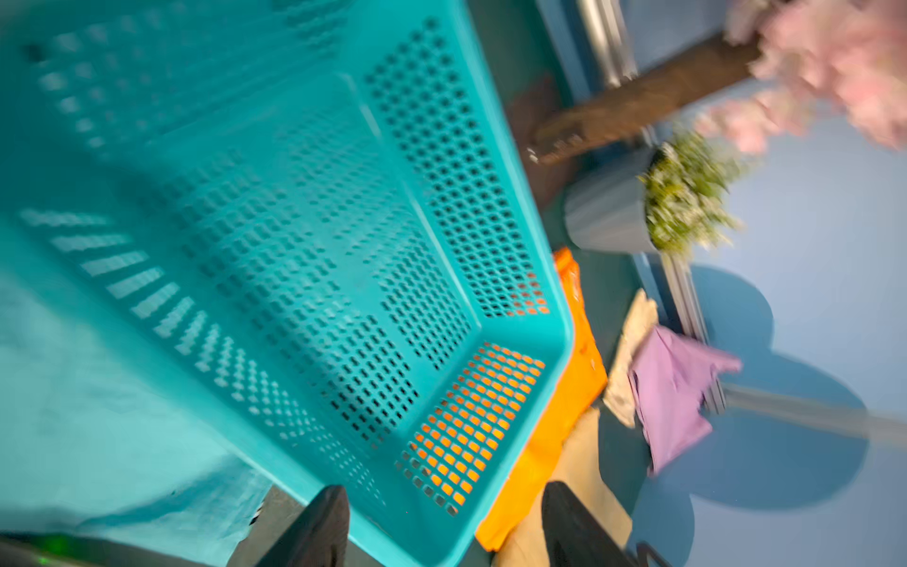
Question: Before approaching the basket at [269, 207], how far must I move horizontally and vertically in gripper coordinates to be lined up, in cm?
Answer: Go 13.4 cm left and 3.6 cm up.

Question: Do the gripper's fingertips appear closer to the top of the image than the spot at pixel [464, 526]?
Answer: Yes.

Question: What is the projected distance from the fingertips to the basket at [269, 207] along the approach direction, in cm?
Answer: Still 17.6 cm.

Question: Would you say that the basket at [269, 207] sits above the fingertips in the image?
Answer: Yes.

